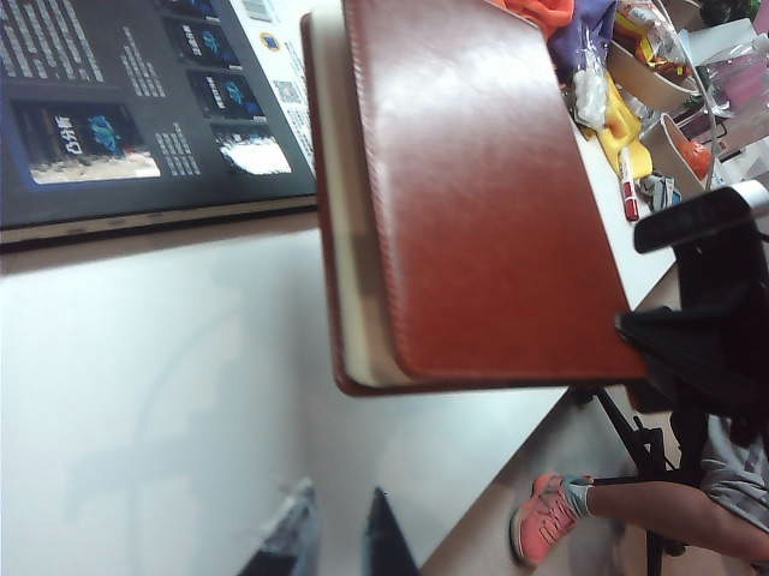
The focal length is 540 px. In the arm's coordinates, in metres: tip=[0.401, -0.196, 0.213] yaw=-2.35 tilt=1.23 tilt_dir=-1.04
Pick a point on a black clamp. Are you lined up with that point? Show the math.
Black clamp: at (704, 337)
Going straight down, the gripper lands: below the picture
Gap right in the picture ≈ 0.223 m
Gap up in the picture ≈ 0.127 m
Picture right, in the arm's axes = (cos(yaw), sin(yaw)) = (cos(-2.35), sin(-2.35)) = (-0.703, -0.711)
Picture up, in the arm's axes = (-sin(yaw), cos(yaw)) = (0.711, -0.703)
Move = gap right * picture right + gap up * picture up = 0.223 * (-0.703, -0.711) + 0.127 * (0.711, -0.703) = (-0.066, -0.248) m
Target = tip + move = (0.401, -0.196) + (-0.066, -0.248) = (0.335, -0.444) m
Distance to move = sqrt((-0.066)^2 + (-0.248)^2) = 0.257 m
Lined up (within 0.02 m)? 0.257 >= 0.02, so no
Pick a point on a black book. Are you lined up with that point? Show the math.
Black book: at (132, 107)
Going straight down, the gripper lands: below the picture
Gap right in the picture ≈ -0.059 m
Gap up in the picture ≈ 0.214 m
Picture right, in the arm's axes = (cos(yaw), sin(yaw)) = (cos(-2.35), sin(-2.35)) = (-0.703, -0.711)
Picture up, in the arm's axes = (-sin(yaw), cos(yaw)) = (0.711, -0.703)
Move = gap right * picture right + gap up * picture up = -0.059 * (-0.703, -0.711) + 0.214 * (0.711, -0.703) = (0.194, -0.108) m
Target = tip + move = (0.401, -0.196) + (0.194, -0.108) = (0.595, -0.304) m
Distance to move = sqrt(0.194^2 + (-0.108)^2) = 0.222 m
Lined up (within 0.02 m)? 0.222 >= 0.02, so no
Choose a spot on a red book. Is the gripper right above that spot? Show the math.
Red book: at (481, 180)
Going straight down, the gripper lands: below the picture
Gap right in the picture ≈ 0.074 m
Gap up in the picture ≈ 0.154 m
Picture right, in the arm's axes = (cos(yaw), sin(yaw)) = (cos(-2.35), sin(-2.35)) = (-0.703, -0.711)
Picture up, in the arm's axes = (-sin(yaw), cos(yaw)) = (0.711, -0.703)
Move = gap right * picture right + gap up * picture up = 0.074 * (-0.703, -0.711) + 0.154 * (0.711, -0.703) = (0.057, -0.161) m
Target = tip + move = (0.401, -0.196) + (0.057, -0.161) = (0.458, -0.357) m
Distance to move = sqrt(0.057^2 + (-0.161)^2) = 0.171 m
Lined up (within 0.02 m)? 0.171 >= 0.02, so no
